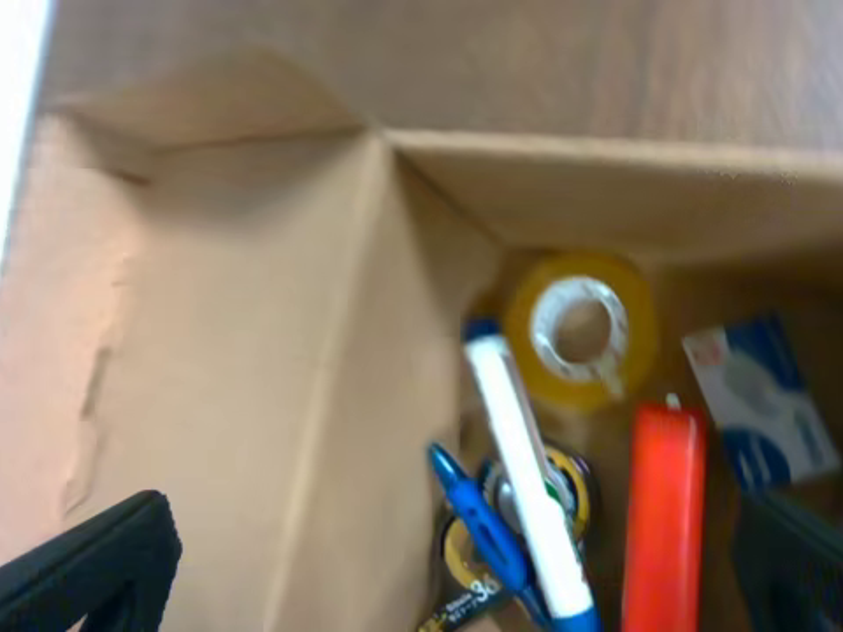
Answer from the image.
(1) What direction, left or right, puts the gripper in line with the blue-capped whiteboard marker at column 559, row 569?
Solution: Right
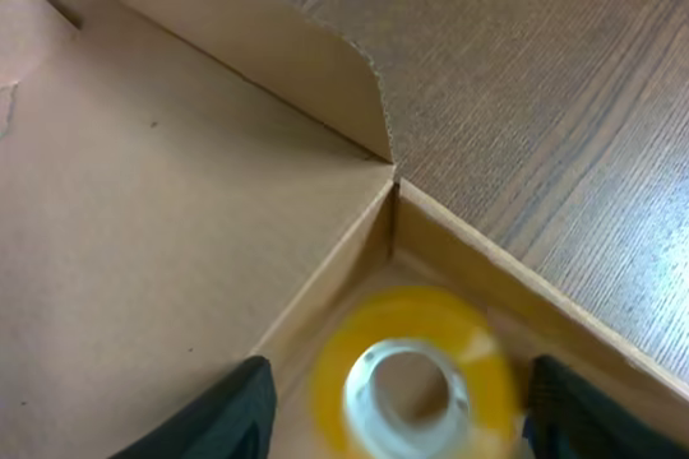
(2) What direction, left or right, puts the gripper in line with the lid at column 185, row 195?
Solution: Left
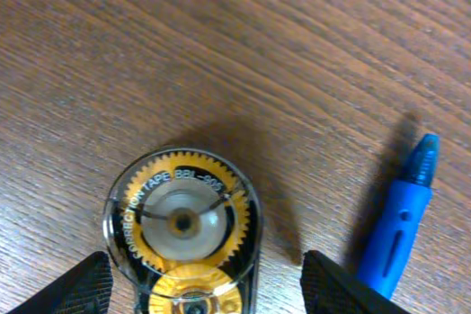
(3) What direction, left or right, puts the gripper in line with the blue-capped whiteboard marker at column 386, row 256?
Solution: Right
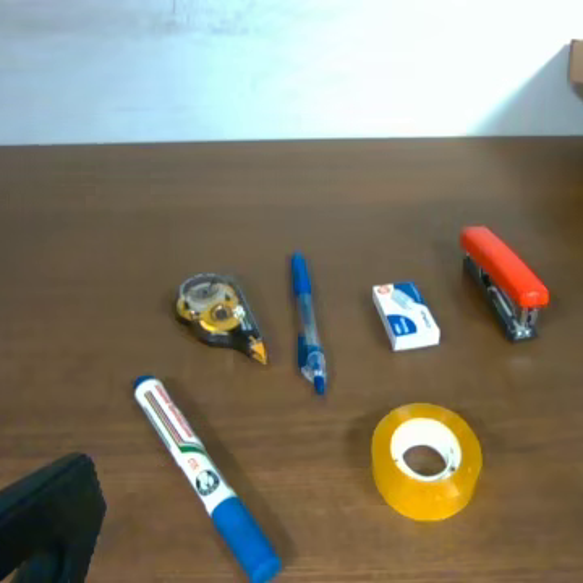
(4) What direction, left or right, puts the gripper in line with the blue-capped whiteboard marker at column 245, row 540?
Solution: Left
